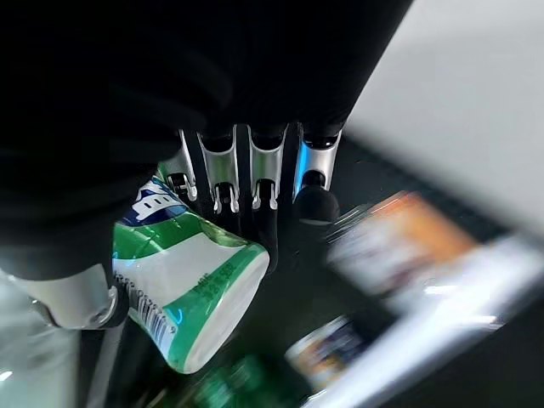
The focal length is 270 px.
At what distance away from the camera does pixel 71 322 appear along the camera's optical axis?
0.268 ft

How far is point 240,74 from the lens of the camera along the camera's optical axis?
65mm

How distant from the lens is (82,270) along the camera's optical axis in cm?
6.5

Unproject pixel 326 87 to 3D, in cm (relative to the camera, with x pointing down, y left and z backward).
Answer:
(-3.6, -1.9, -7.4)

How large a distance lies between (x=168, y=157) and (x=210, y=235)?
0.060m

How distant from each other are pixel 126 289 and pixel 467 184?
40.8 cm

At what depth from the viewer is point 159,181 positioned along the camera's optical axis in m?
0.132

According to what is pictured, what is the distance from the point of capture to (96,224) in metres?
0.058

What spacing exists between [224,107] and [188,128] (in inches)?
0.52

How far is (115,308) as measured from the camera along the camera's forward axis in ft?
0.315

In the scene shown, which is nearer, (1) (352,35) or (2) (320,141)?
(1) (352,35)

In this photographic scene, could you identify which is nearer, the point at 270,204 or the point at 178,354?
the point at 178,354

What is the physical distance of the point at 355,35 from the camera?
6.0 centimetres

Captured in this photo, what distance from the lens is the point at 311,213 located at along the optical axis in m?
0.123

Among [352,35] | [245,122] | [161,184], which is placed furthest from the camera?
[161,184]

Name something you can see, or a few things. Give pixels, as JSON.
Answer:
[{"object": "cup", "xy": [186, 297]}]

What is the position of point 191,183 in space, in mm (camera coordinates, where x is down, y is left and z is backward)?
(-20, 39, -155)
